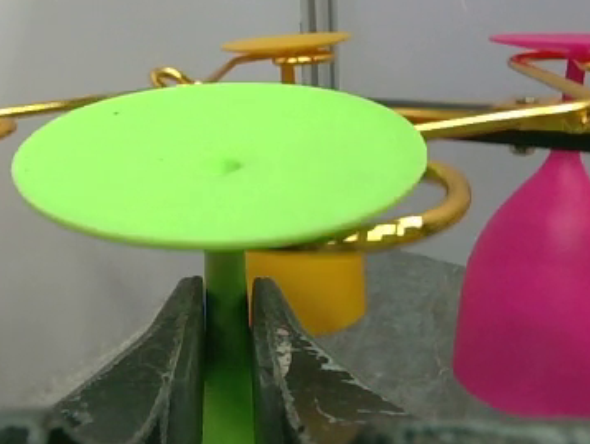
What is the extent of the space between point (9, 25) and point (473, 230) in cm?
50.0

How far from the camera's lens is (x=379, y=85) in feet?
2.326

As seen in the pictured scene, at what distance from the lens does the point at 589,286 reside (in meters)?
0.284

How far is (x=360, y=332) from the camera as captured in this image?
0.578 m

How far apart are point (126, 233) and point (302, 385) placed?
0.110 ft

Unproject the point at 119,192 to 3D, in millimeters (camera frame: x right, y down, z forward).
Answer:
(-29, -5, 105)

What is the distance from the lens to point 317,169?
11.3 cm

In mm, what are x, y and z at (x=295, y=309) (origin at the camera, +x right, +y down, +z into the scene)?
(0, 50, 375)

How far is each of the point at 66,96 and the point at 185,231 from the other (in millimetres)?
405

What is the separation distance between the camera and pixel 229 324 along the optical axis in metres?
0.130

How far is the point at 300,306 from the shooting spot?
37.4 cm

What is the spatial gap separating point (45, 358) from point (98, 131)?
410 mm

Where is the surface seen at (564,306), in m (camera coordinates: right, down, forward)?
(0.114, 0.036, 0.284)

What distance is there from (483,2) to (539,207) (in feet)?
1.269

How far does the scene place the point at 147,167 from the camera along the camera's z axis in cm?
11.5

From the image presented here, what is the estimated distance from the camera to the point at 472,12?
625 mm

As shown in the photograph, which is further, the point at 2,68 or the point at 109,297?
the point at 109,297

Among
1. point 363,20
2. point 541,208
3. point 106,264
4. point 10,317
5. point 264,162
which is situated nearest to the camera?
point 264,162

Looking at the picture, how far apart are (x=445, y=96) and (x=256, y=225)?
0.610 m

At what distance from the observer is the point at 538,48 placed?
0.275 metres

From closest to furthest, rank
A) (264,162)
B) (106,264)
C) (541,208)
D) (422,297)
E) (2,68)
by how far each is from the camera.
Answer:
1. (264,162)
2. (541,208)
3. (2,68)
4. (106,264)
5. (422,297)

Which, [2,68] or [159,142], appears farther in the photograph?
[2,68]

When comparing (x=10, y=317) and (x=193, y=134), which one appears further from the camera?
(x=10, y=317)
